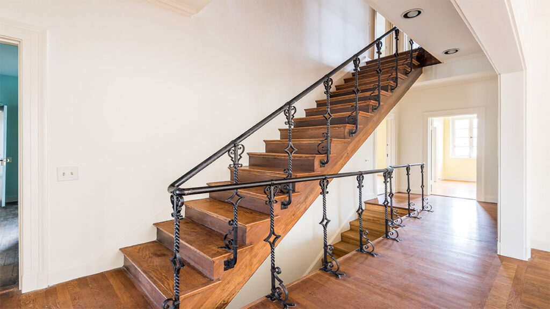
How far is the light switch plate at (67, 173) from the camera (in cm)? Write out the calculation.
Opposite edges: (56, 174), (78, 173)
Physical size ≈ 18.6 cm
Apparent size = √((78 − 56)² + (174 − 173)²) = 22 px
Focal length ≈ 250 px
Depth = focal length × physical size / apparent size = 250 × 18.6 / 22 = 211.4 cm
